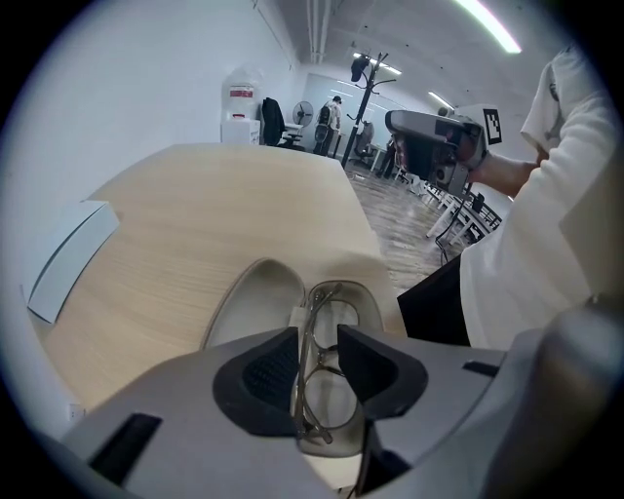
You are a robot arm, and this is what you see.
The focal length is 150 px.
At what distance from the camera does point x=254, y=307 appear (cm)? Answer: 15.5 cm
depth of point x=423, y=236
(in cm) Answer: 189.0 cm
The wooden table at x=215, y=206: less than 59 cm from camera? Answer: Yes
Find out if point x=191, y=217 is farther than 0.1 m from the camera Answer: Yes
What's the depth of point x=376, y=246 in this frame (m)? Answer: 0.286 m
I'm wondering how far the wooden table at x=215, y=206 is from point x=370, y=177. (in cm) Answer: 356.1 cm
